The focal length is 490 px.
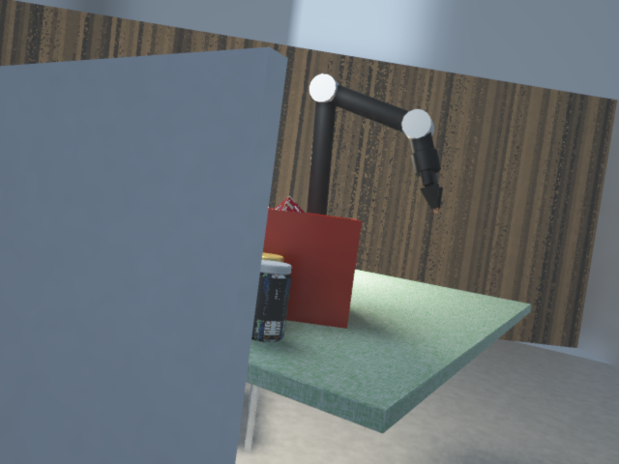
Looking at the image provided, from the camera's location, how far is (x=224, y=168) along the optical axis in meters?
0.312

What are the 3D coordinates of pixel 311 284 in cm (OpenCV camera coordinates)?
(0.5, 10.6, 99.4)

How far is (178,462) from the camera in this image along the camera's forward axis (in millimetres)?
325

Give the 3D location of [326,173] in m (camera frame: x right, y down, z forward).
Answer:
(0.046, -0.159, 1.340)

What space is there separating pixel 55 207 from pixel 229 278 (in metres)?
0.193

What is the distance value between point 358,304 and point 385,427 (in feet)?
2.278

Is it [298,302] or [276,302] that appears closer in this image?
[276,302]

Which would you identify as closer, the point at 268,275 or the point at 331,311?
the point at 268,275

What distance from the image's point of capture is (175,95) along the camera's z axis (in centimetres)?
33.7

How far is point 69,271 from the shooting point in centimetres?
39.3

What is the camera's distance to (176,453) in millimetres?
326

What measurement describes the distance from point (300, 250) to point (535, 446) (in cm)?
215.2

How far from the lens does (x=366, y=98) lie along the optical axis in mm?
1305

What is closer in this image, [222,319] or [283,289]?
[222,319]

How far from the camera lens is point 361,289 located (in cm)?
155.4

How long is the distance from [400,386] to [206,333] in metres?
0.450

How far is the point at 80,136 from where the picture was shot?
0.390 m
